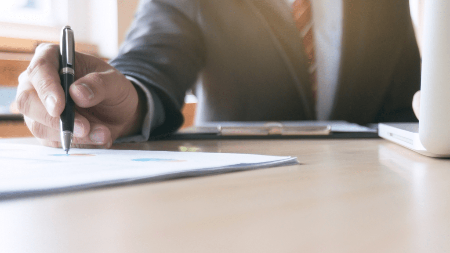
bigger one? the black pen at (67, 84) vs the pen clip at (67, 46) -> The black pen is bigger in reality.
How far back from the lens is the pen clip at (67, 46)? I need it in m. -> The camera is 0.473 meters from the pen clip at (67, 46).
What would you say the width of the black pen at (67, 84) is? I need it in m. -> About 0.012 meters across.
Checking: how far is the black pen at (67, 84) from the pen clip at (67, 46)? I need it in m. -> Best guess: 0.044 meters.
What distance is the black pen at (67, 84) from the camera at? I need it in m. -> Roughly 0.457 meters.
